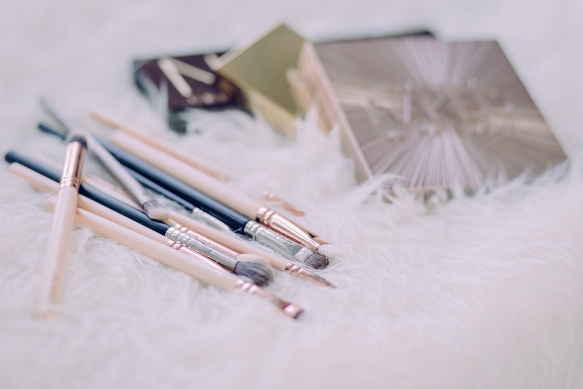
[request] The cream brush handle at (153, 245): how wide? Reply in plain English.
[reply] Edge to edge, the cream brush handle at (153, 245) spans 0.010 meters.
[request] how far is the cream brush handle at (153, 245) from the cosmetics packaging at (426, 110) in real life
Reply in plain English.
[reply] Taking depth into account, the cosmetics packaging at (426, 110) and the cream brush handle at (153, 245) are 0.171 meters apart.
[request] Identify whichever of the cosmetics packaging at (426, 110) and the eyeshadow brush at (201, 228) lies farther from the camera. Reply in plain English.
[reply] Looking at the cosmetics packaging at (426, 110) and the eyeshadow brush at (201, 228), the one further back is the cosmetics packaging.
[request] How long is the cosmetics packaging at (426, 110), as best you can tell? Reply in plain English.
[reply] In the real world, the longest dimension of the cosmetics packaging at (426, 110) is about 0.154 meters.
